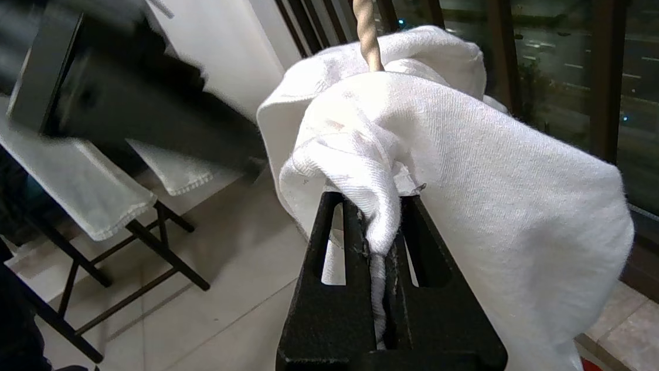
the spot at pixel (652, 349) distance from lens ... 17.5 in.
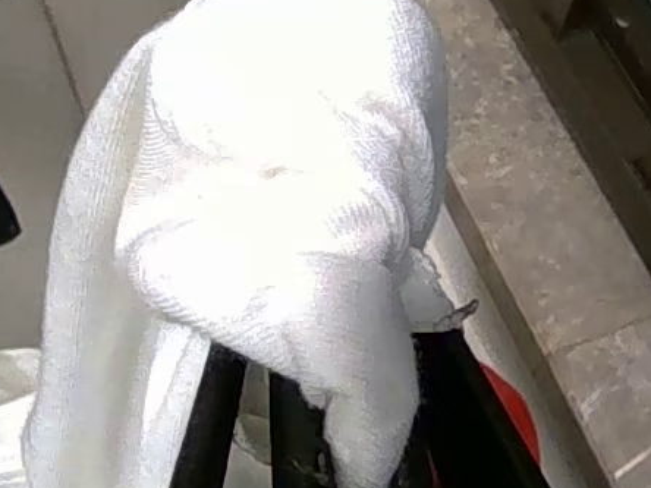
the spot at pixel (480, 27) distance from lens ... 29.7 in.
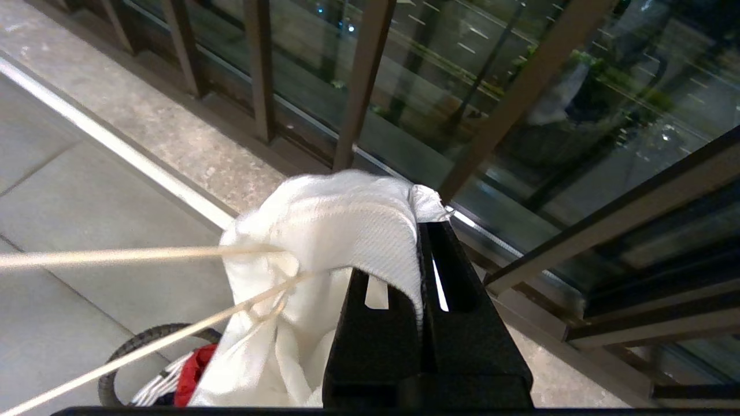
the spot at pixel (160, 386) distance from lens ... 15.2 in.
